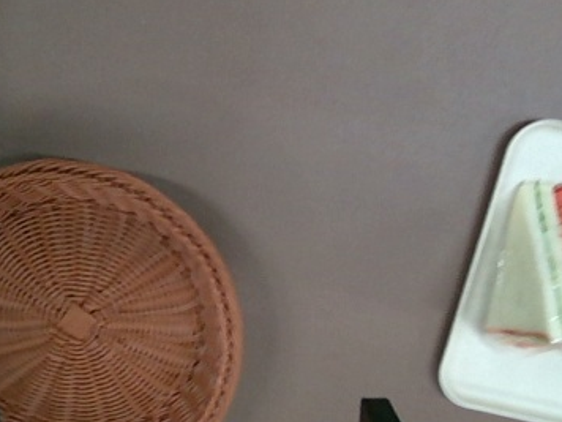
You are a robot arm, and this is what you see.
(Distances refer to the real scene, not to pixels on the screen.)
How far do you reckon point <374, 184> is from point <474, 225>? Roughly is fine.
10 cm
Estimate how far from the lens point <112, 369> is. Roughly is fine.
55 cm
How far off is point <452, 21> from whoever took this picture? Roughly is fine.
51 cm
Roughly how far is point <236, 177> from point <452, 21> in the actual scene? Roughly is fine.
22 cm
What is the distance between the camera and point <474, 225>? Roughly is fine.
54 cm
